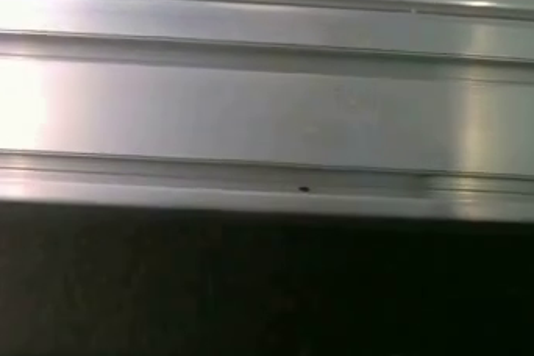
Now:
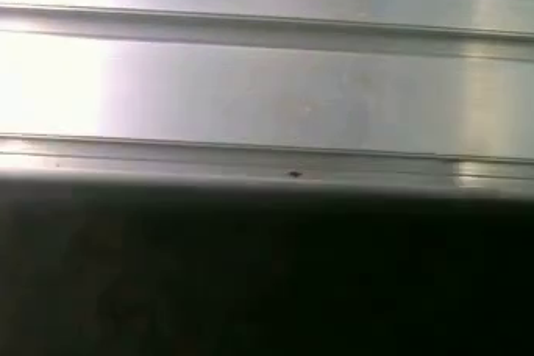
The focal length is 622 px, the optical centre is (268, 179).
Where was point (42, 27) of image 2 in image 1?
[42, 51]
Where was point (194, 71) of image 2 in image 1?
[195, 97]
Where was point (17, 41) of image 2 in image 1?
[19, 68]
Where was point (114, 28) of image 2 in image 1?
[116, 56]
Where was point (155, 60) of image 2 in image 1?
[156, 82]
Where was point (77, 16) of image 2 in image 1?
[79, 43]
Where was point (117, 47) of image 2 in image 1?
[118, 70]
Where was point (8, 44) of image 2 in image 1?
[10, 71]
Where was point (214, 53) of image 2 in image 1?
[215, 80]
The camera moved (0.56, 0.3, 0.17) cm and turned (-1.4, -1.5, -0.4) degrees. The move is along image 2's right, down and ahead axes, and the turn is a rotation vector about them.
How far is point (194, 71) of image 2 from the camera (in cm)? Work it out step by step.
Match in image 1: (195, 97)
Lens distortion: small
Corrected for the turn = (195, 97) rotated by (1.4, 1.5, 0.4) degrees = (212, 81)
Disparity in x = 212 − 194 = 18 px
Pixels from centre = 212 − 268 = -56 px
Depth = (focal length × move right − pixels from centre × move ahead) / disparity = (622 × 0.56 − (-56) × 0.17) / 18 = (348.32 − (-9.52)) / 18 = 357.84 / 18 = 19.9 cm
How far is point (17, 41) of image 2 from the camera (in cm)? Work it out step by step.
Match in image 1: (19, 68)
Lens distortion: small
Corrected for the turn = (19, 68) rotated by (1.4, 1.5, 0.4) degrees = (37, 52)
Disparity in x = 37 − 17 = 20 px
Pixels from centre = 37 − 268 = -231 px
Depth = (focal length × move right − pixels from centre × move ahead) / disparity = (622 × 0.56 − (-231) × 0.17) / 20 = (348.32 − (-39.27)) / 20 = 387.59 / 20 = 19.4 cm
